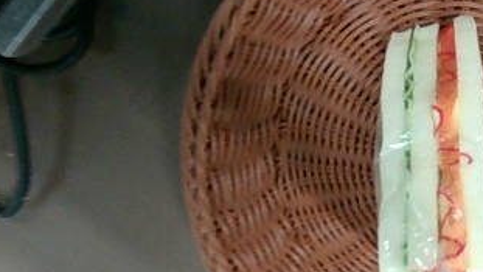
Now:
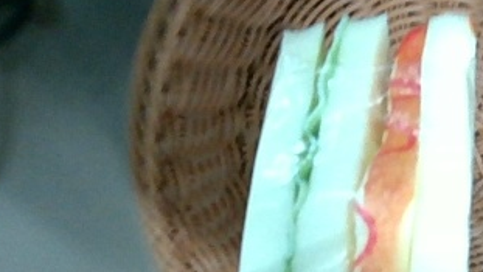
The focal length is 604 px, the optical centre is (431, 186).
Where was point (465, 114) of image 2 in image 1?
[478, 108]
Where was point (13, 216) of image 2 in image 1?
[68, 223]
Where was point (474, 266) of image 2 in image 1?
out of view
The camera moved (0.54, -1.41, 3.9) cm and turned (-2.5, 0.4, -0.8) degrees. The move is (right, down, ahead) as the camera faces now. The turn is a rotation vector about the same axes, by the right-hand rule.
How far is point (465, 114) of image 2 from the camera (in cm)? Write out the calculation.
Same point in image 1: (478, 108)
Lens distortion: small
Corrected for the turn = (478, 108) rotated by (2.5, -0.4, 0.8) degrees = (475, 82)
Disparity in y = 82 - 114 = -32 px
Pixels from centre = 82 - 186 = -104 px
Depth = (focal length * move down - pixels from centre * move ahead) / disparity = (604 * (-1.41) - (-104) * 3.9) / (-32) = (-851.64 - (-405.6)) / (-32) = -446.04 / (-32) = 13.9 cm
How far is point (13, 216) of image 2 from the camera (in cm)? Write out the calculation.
Same point in image 1: (68, 223)
Lens distortion: small
Corrected for the turn = (68, 223) rotated by (2.5, -0.4, 0.8) degrees = (63, 192)
Disparity in x = 63 - 13 = 50 px
Pixels from centre = 63 - 431 = -368 px
Depth = (focal length * move right - pixels from centre * move ahead) / disparity = (604 * 0.54 - (-368) * 3.9) / 50 = (326.16 - (-1435.2)) / 50 = 1761.36 / 50 = 35.2 cm
